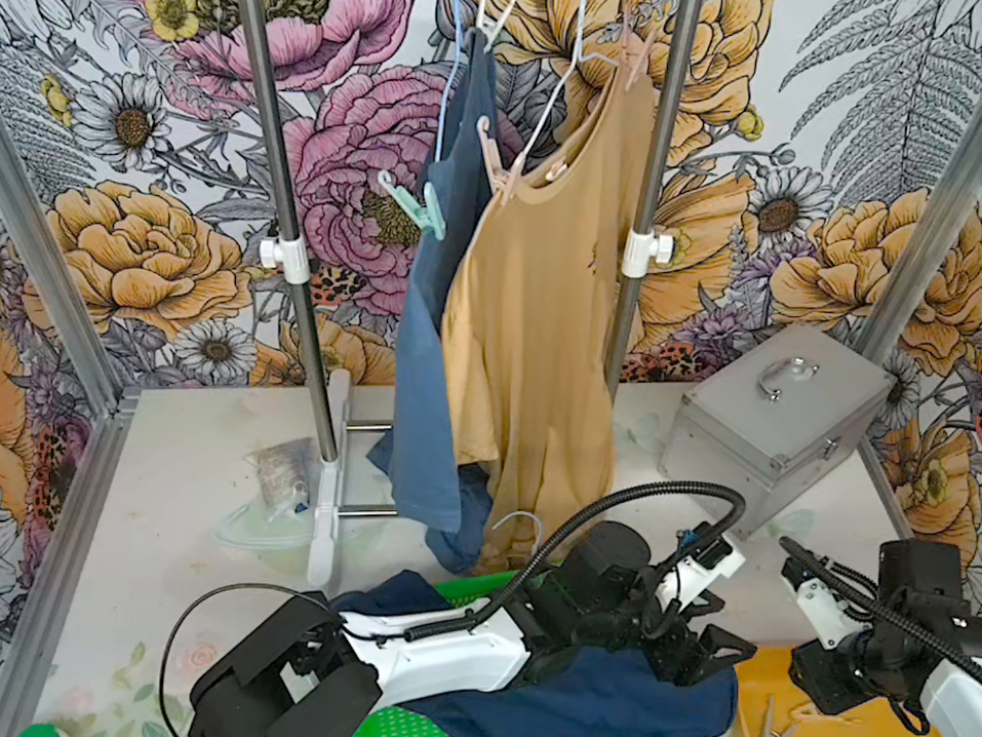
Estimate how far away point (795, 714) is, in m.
0.890
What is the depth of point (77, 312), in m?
1.124
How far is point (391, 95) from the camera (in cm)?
92.4
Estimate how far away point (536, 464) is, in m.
0.971
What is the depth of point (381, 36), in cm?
87.5
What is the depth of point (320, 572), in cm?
98.4
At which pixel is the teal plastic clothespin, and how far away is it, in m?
(428, 214), 0.630 m
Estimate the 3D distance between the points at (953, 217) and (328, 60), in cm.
81.8
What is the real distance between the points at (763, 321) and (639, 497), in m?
0.700
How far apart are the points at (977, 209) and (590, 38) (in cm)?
54.2
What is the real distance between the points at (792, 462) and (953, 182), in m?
0.412
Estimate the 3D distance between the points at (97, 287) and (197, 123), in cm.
31.8
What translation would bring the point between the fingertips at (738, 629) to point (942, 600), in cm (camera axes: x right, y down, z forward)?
11.3, -5.6, -14.8
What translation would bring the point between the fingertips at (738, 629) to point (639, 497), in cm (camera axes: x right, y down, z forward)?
-14.2, -14.2, -17.4
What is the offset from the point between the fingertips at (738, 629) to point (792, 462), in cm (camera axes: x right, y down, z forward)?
12.9, -16.9, 16.7
